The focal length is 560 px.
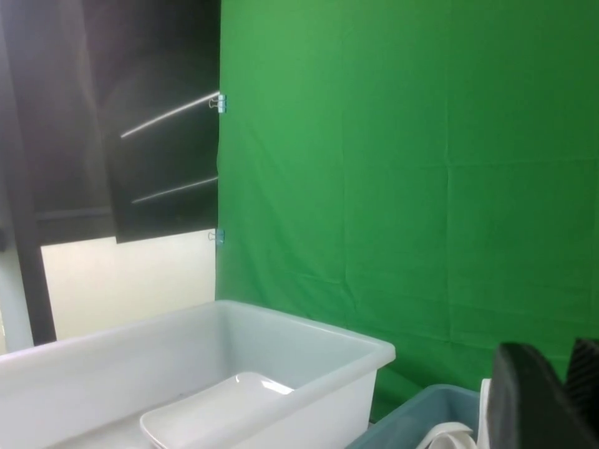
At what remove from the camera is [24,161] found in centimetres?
156.6

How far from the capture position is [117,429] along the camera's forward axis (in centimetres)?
88.9

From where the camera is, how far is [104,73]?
1300mm

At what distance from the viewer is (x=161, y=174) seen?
1231 mm

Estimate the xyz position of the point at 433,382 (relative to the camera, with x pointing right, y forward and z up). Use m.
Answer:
(0.198, 0.820, -0.234)

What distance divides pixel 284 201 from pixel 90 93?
24.69 inches

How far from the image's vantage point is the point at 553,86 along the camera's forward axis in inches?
25.82

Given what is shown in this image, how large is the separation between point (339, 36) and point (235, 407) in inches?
23.71

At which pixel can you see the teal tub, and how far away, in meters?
(427, 411), 0.762 meters

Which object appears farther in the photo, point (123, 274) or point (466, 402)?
point (123, 274)

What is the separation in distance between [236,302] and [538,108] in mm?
625

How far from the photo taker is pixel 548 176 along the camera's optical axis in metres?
0.67

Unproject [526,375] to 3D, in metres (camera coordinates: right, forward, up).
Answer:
(0.037, 0.091, -0.025)

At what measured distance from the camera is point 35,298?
5.315ft

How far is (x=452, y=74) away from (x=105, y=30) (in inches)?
33.47

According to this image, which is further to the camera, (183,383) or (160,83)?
(160,83)

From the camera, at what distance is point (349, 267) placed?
2.950ft

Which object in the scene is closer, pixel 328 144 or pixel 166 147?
pixel 328 144
